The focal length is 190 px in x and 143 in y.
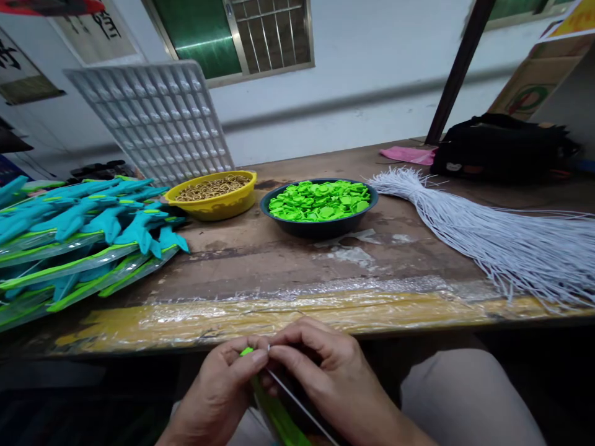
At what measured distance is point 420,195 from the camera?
0.54 meters

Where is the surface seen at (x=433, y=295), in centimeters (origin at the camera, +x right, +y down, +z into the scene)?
(21.4, 15.4, 33.2)

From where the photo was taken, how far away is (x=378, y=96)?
1.96 m

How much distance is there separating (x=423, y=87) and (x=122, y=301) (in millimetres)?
3056

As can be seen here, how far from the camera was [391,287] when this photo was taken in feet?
1.15

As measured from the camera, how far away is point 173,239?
1.650ft

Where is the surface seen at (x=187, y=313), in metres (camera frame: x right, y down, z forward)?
(-0.202, 0.219, 0.333)

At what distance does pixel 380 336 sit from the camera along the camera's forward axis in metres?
0.29

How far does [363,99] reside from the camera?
1960mm

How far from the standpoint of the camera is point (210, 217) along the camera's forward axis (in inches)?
23.54

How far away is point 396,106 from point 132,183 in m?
2.54

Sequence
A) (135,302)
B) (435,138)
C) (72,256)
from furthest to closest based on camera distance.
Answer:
(435,138) → (72,256) → (135,302)

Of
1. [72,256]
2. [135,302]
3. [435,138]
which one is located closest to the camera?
[135,302]

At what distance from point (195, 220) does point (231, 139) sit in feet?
5.66

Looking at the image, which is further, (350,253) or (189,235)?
(189,235)

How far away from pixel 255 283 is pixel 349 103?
2.40m

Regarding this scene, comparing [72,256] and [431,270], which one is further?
[72,256]

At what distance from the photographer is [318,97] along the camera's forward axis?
1826mm

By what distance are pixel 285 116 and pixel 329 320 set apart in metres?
2.27

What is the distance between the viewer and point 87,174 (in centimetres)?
171.2

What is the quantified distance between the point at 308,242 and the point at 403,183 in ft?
1.26

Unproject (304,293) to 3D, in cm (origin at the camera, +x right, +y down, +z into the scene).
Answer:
(1.1, 16.9, 35.1)

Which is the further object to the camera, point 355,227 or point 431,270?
point 355,227
